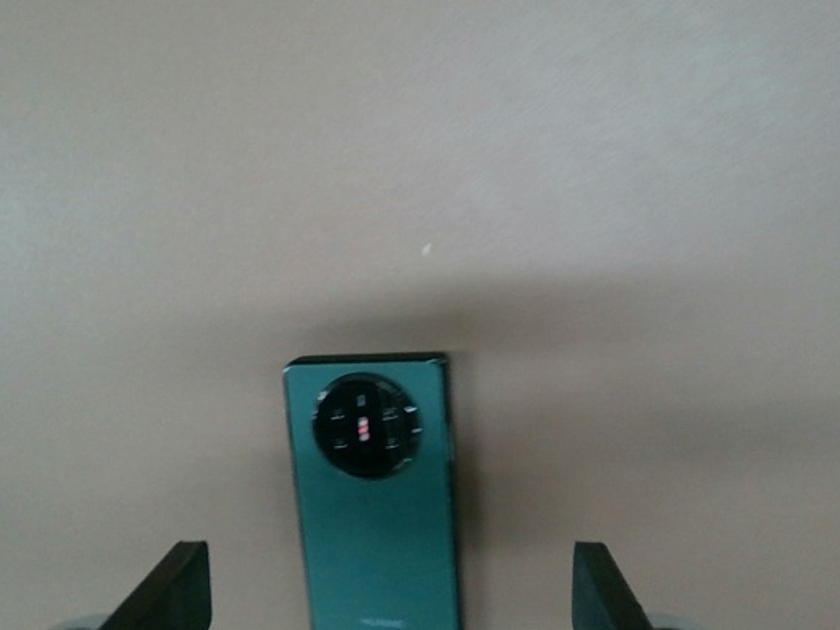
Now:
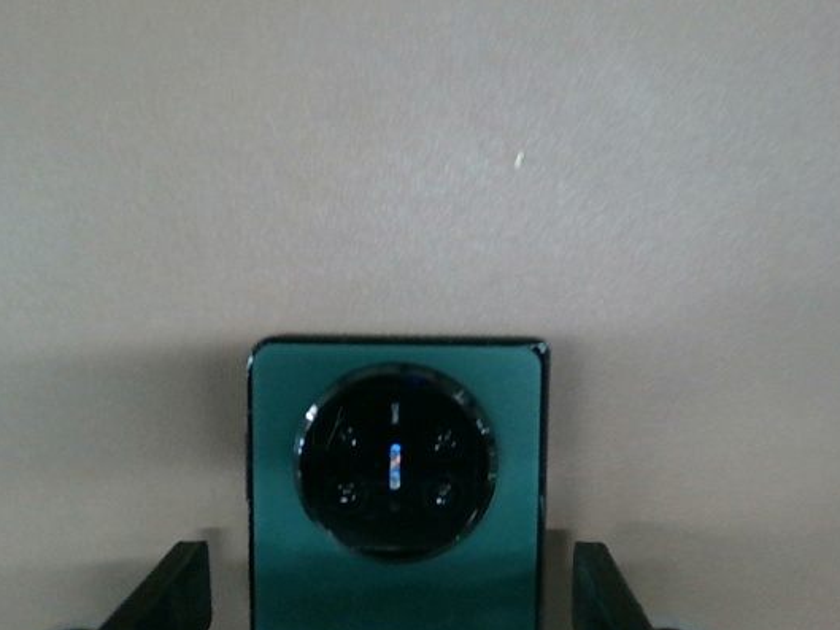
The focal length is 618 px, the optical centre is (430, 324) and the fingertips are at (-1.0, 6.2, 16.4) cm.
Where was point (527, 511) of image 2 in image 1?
[437, 456]
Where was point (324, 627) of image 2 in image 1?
[335, 514]
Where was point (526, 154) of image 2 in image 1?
[431, 246]
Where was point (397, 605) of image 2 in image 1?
[372, 503]
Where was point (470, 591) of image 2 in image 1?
[410, 497]
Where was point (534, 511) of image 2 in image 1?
[442, 453]
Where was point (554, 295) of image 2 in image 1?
[453, 327]
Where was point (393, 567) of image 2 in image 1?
[367, 482]
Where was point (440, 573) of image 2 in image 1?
[393, 487]
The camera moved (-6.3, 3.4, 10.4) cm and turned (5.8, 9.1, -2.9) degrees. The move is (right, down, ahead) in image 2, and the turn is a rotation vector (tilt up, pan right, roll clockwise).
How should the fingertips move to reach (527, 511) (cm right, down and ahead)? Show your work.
Match in image 1: (437, 456)
Lens distortion: small
With the camera's turn undone = (437, 456) rotated by (-5.8, -9.1, 2.9) degrees = (328, 523)
Parallax in x = 328 - 527 = -199 px
Pixels from centre = 328 - 430 = -102 px
Depth = (focal length * move right - pixels from centre * move ahead) / parallax = (618 * (-6.3) - (-102) * 10.4) / (-199) = (-3893.4 - (-1060.8)) / (-199) = -2832.6 / (-199) = 14.2 cm
Right of the camera = (x - centre x) * depth / focal length = (527 - 430) * 14.2 / 618 = 2.2 cm
Down from the camera = (y - centre y) * depth / focal length = (511 - 324) * 14.2 / 618 = 4.3 cm
Offset = (right, down, depth) - fingertips = (2.2, 4.3, 14.2) - (-1.0, 6.2, 16.4) = (3.2, -1.9, -2.2) cm
Between the fingers? no
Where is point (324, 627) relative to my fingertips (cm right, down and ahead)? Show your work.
Match in image 1: (335, 514)
Lens distortion: small
With the camera's turn undone = (335, 514) rotated by (-5.8, -9.1, 2.9) degrees = (213, 586)
Parallax in x = 213 - 324 = -111 px
Pixels from centre = 213 - 430 = -217 px
Depth = (focal length * move right - pixels from centre * move ahead) / parallax = (618 * (-6.3) - (-217) * 10.4) / (-111) = (-3893.4 - (-2256.8)) / (-111) = -1636.6 / (-111) = 14.7 cm
Right of the camera = (x - centre x) * depth / focal length = (324 - 430) * 14.7 / 618 = -2.5 cm
Down from the camera = (y - centre y) * depth / focal length = (627 - 324) * 14.7 / 618 = 7.2 cm
Offset = (right, down, depth) - fingertips = (-2.5, 7.2, 14.7) - (-1.0, 6.2, 16.4) = (-1.5, 1.0, -1.7) cm
Between the fingers? yes
